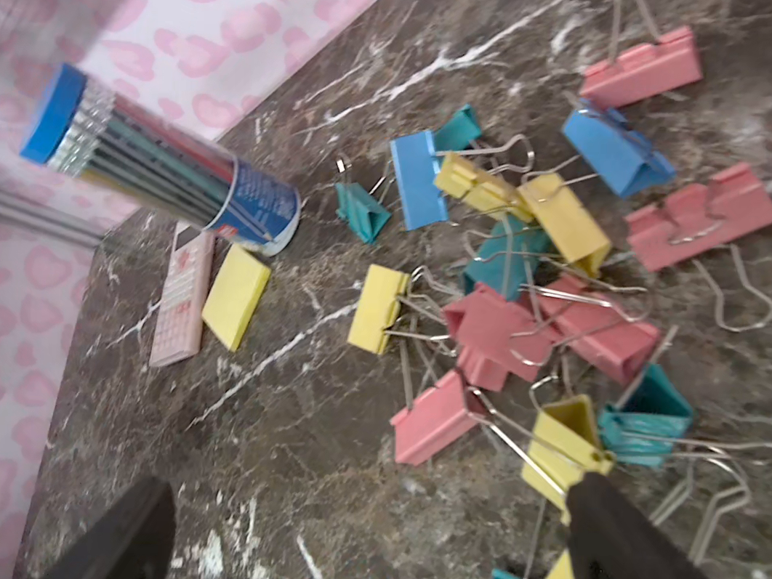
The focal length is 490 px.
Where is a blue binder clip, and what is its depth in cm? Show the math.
Location: (616, 150)
Edge pixels: (578, 110), (651, 186)
Span in pixels = √((651 - 578)² + (186 - 110)²) = 105 px
Physical span ≈ 5.0 cm
Depth = focal length × physical span / span in pixels = 490 × 5.0 / 105 = 23.3 cm
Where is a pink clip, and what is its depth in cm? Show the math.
Location: (704, 216)
Edge pixels: (686, 186), (712, 247)
Span in pixels = √((712 - 686)² + (247 - 186)²) = 66 px
Physical span ≈ 2.7 cm
Depth = focal length × physical span / span in pixels = 490 × 2.7 / 66 = 20.0 cm
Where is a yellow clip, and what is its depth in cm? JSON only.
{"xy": [384, 286], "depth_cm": 31.8}
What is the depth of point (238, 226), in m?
0.41
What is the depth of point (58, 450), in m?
0.67
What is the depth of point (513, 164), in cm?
29.8
